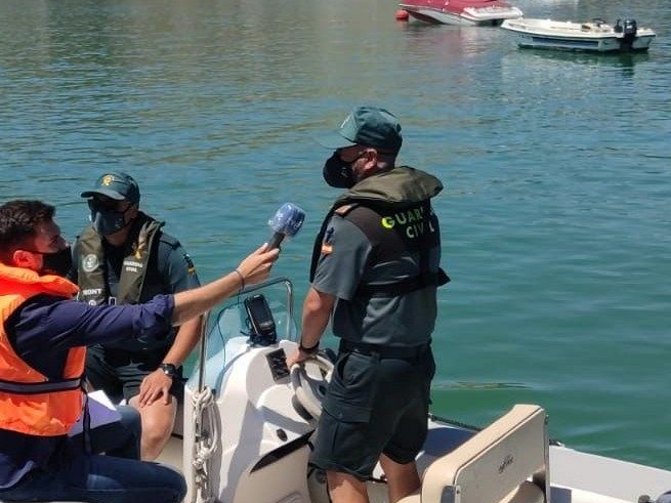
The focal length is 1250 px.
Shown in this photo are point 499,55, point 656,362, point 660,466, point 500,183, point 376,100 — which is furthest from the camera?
point 499,55

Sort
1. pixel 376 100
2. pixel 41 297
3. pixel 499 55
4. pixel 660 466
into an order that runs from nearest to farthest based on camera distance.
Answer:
pixel 41 297 → pixel 660 466 → pixel 376 100 → pixel 499 55

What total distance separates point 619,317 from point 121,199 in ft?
20.5

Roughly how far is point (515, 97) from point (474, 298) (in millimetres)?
16385

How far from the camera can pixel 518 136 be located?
2247 cm

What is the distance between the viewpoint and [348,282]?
5.43 m

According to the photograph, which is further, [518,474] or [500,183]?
[500,183]

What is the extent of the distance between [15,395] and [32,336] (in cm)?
43

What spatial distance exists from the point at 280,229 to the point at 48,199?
12.4 metres

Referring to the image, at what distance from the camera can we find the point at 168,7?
6220 centimetres

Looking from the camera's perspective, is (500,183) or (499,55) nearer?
(500,183)

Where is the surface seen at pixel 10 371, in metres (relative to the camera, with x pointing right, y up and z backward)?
(-1.41, -0.52, -5.42)

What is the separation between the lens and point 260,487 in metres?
6.02

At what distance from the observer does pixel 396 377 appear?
563 centimetres

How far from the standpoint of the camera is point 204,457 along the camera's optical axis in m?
5.91

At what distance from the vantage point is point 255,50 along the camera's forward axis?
39589mm

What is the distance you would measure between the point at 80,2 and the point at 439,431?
6461 cm

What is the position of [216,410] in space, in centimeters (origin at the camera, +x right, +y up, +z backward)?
(-56, -74, -589)

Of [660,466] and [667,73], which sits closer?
[660,466]

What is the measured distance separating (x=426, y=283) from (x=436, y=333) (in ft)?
18.7

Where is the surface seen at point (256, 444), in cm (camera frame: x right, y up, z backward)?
(-38, -92, -604)

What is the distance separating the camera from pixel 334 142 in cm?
2186

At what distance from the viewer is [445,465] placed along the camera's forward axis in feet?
16.9
